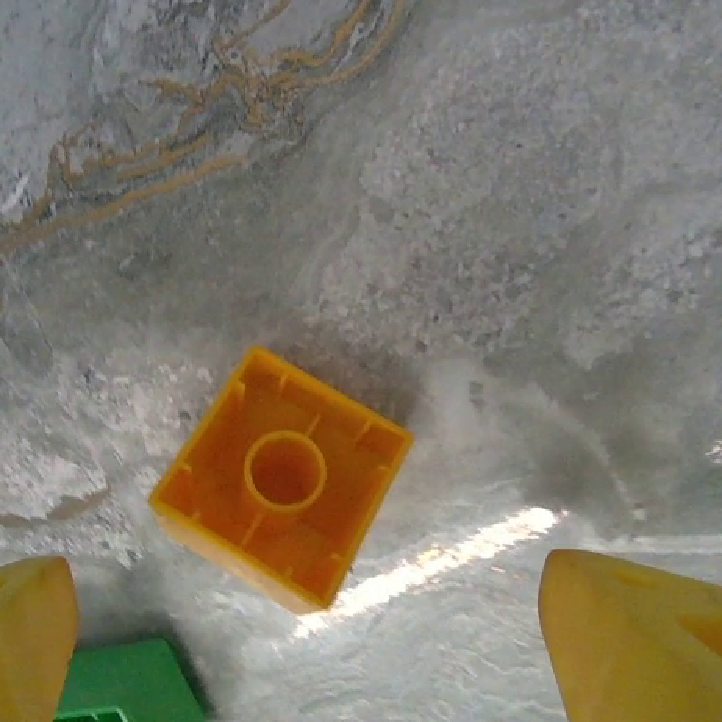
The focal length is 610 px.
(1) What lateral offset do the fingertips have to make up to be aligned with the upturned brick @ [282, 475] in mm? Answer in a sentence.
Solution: The side offset from the fingertips to the upturned brick @ [282, 475] works out to 5 mm to the left.
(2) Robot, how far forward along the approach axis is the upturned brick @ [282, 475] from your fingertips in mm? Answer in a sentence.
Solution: The axial distance from the jaws to the upturned brick @ [282, 475] is 18 mm.
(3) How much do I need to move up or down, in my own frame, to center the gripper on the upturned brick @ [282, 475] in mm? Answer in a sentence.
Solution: According to the wrist camera, the upturned brick @ [282, 475] sits relative to the claw's center line at 7 mm up.
